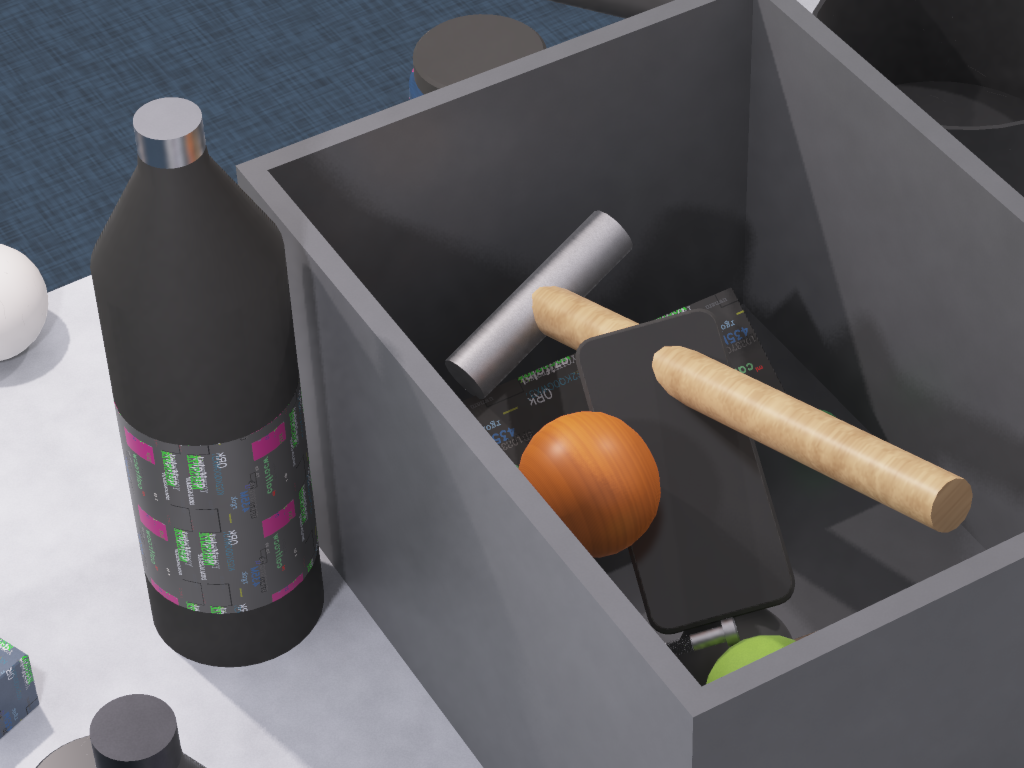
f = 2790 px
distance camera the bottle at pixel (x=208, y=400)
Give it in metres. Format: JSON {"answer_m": 1.27}
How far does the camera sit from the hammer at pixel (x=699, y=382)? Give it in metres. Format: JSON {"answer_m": 1.29}
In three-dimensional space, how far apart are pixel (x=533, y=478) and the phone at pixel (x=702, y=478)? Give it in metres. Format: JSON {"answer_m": 0.09}
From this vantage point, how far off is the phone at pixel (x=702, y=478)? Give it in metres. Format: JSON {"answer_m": 1.30}
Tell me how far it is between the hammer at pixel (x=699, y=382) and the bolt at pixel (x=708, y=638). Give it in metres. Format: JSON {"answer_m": 0.12}
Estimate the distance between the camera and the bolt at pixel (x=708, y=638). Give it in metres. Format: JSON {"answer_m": 1.26}
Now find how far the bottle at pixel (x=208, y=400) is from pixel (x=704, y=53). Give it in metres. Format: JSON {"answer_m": 0.34}
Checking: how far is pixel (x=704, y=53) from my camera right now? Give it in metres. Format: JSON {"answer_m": 1.44}
